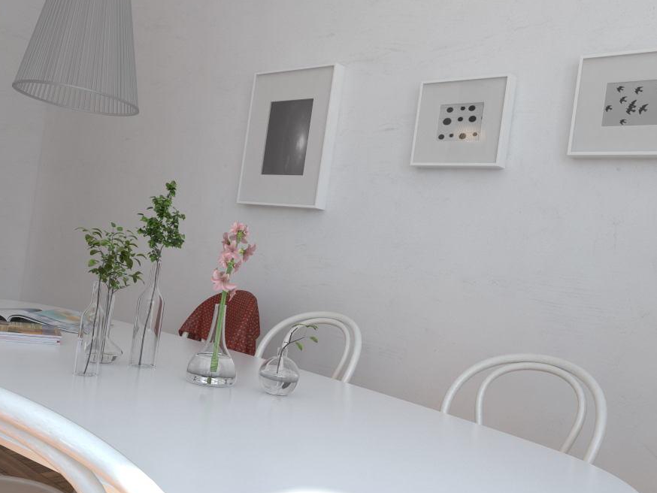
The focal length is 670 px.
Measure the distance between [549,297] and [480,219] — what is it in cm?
32

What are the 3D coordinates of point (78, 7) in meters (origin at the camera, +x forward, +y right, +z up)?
(1.57, -0.58, 0.55)

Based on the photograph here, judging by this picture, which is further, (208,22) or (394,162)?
(208,22)

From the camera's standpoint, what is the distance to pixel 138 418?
1043 mm

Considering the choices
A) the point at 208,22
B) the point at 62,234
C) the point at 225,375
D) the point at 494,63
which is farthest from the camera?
the point at 62,234

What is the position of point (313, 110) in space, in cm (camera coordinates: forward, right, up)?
(245, -5, 49)

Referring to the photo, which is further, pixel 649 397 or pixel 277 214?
pixel 277 214

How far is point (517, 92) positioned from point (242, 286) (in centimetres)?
129

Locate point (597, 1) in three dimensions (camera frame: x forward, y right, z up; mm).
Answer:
(1848, 744, 677)

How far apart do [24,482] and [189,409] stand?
0.52 m

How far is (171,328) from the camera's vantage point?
2.92 metres

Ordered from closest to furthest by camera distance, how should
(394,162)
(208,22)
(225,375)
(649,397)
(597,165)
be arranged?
(225,375) → (649,397) → (597,165) → (394,162) → (208,22)

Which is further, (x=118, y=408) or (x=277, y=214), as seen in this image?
(x=277, y=214)

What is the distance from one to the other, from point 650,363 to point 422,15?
51.6 inches

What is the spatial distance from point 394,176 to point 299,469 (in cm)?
147

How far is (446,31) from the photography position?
217 centimetres

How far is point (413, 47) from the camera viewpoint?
88.3 inches

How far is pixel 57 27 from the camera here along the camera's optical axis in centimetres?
172

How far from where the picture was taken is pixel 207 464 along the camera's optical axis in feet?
2.82

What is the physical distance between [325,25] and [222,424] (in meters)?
1.84

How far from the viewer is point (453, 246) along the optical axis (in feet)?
6.73

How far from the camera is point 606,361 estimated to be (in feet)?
5.62

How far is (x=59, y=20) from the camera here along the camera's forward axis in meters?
1.72
